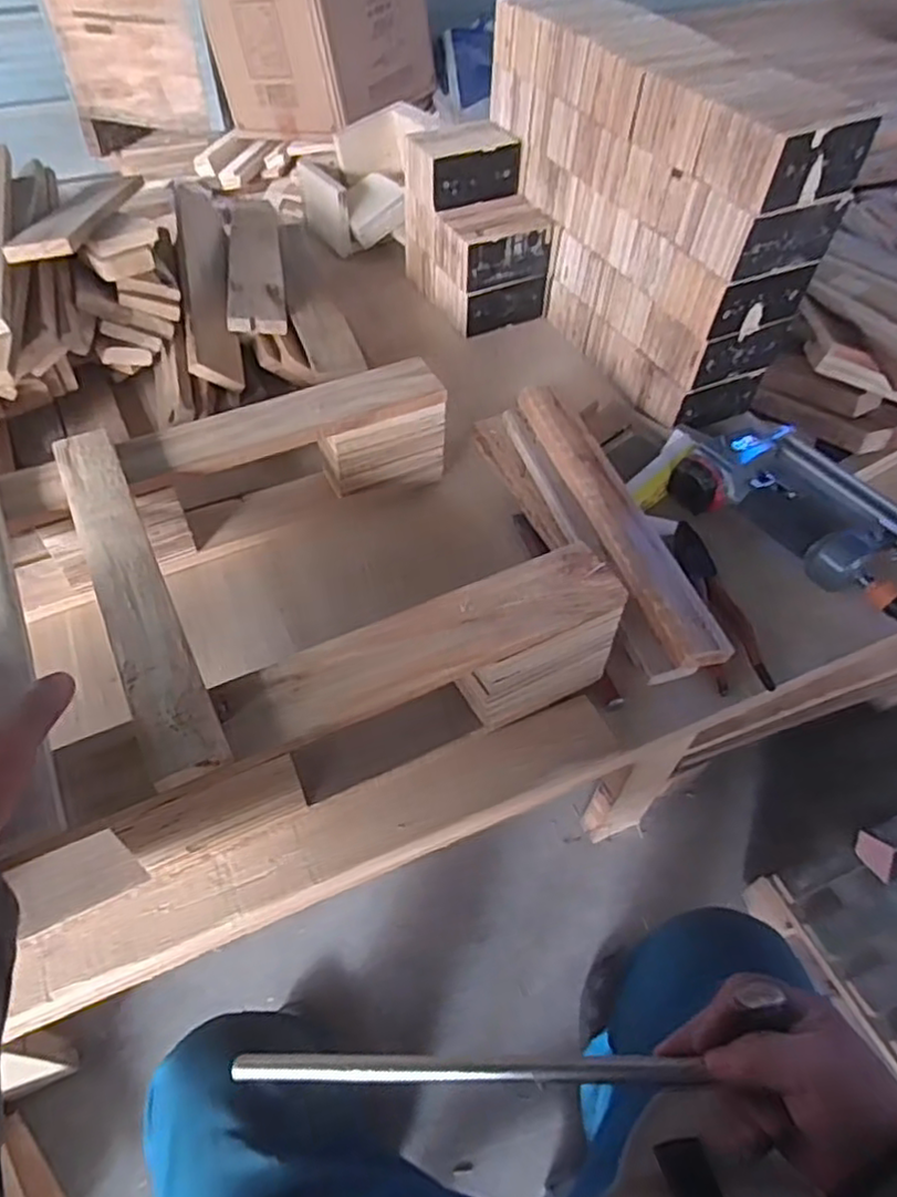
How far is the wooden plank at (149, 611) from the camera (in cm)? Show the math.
Opposite edges: (72, 436), (196, 777)
Physical size across the view ≈ 26.8 cm
Size in the image = √((196 - 72)² + (777 - 436)²) = 363 px
Focal length ≈ 710 px
Depth = focal length · physical size / size in the image = 710 · 26.8 / 363 = 52.4 cm
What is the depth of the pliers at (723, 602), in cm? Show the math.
Opposite edges: (673, 531), (727, 689)
Physical size across the view ≈ 15.6 cm
Size in the image = √((727 - 673)² + (689 - 531)²) = 167 px
Depth = focal length · physical size / size in the image = 710 · 15.6 / 167 = 66.3 cm
